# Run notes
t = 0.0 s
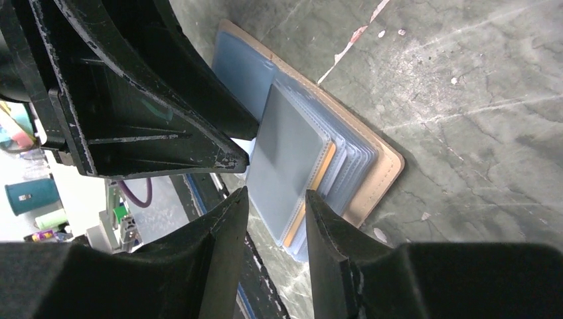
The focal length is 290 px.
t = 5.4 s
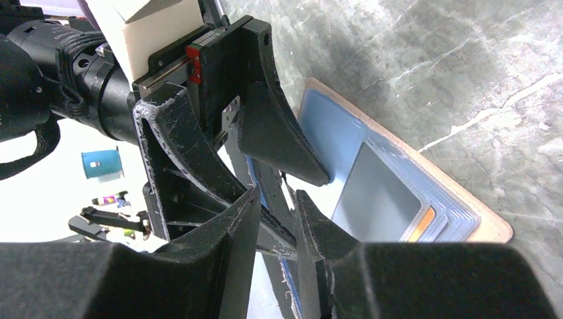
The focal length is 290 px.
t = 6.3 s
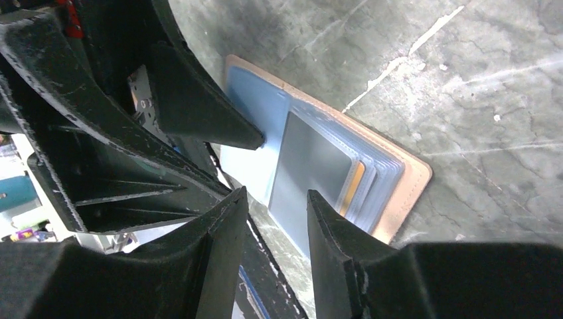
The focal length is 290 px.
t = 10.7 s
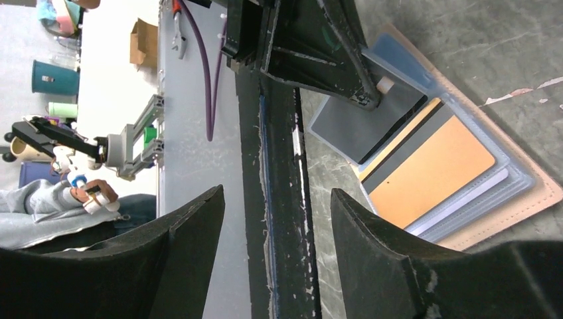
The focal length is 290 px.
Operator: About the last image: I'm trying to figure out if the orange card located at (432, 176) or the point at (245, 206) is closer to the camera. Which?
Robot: the orange card located at (432, 176)
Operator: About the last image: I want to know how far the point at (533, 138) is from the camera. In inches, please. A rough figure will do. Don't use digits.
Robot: six inches
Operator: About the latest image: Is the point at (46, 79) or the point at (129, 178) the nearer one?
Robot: the point at (129, 178)
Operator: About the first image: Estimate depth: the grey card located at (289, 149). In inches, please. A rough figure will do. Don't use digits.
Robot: six inches
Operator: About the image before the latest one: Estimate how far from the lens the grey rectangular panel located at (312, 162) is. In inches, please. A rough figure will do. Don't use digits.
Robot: seven inches
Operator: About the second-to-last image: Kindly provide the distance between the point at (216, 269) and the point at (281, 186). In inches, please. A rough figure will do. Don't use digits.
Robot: five inches
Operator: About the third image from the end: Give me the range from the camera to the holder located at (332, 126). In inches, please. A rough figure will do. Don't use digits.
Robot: eight inches
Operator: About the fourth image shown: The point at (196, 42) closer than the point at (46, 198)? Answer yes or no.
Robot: yes
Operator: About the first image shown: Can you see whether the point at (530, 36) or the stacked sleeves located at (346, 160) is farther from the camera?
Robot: the stacked sleeves located at (346, 160)
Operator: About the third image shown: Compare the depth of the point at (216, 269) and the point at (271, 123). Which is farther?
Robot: the point at (271, 123)
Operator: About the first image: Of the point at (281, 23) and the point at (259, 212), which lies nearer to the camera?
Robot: the point at (281, 23)
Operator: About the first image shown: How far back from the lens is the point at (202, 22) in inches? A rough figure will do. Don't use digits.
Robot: nine inches
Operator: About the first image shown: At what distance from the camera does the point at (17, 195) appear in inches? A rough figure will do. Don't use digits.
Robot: eighty-three inches
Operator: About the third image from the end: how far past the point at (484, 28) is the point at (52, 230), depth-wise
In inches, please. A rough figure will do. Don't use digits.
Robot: eighty-four inches
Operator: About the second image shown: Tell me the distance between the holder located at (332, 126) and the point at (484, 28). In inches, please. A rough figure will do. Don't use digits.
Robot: four inches
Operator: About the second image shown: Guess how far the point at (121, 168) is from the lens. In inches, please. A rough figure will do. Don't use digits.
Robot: ninety-eight inches
